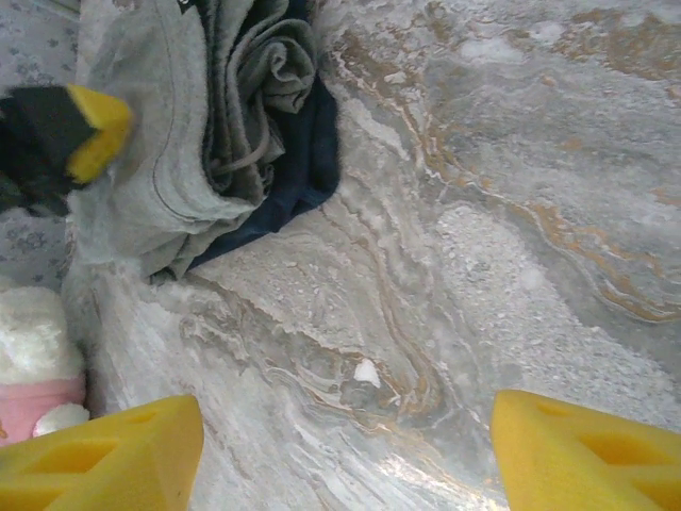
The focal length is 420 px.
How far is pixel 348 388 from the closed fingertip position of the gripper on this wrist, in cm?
21.3

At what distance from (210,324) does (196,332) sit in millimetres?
24

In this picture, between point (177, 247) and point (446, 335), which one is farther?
point (177, 247)

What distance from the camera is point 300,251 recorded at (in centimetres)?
32.8

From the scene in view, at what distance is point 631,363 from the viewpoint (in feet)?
0.660

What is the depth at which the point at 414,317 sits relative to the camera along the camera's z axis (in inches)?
10.61

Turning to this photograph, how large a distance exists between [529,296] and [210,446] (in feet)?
1.049

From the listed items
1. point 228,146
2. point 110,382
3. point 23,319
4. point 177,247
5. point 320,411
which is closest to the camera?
point 228,146

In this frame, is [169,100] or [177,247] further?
[177,247]

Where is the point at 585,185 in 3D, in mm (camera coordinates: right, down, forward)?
(127, -36, 214)

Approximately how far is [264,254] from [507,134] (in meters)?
0.208

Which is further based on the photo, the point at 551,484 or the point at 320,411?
the point at 320,411

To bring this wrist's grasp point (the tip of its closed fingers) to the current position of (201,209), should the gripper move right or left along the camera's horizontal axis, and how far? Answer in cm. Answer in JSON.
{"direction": "left", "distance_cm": 8.8}

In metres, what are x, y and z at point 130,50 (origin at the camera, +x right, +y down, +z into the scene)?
(-0.161, -0.156, 0.312)

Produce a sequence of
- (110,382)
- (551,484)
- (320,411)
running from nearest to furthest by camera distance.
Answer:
(551,484)
(320,411)
(110,382)

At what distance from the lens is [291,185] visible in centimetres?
29.5

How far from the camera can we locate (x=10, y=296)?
0.437 metres

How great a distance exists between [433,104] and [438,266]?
103mm

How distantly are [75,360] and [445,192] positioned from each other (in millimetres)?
502

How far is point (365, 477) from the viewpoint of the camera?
0.288 metres

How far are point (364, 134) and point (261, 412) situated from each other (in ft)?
0.788

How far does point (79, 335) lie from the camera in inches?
21.93

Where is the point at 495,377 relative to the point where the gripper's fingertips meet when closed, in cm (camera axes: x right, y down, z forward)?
(8.7, 3.5, 14.6)

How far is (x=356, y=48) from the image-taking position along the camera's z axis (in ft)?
0.982

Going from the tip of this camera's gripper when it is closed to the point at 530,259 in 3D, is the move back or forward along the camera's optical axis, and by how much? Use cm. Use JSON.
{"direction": "forward", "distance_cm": 13.6}

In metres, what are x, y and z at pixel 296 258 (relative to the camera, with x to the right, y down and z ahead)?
(-0.036, 0.002, 0.330)

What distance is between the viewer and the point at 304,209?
12.39 inches
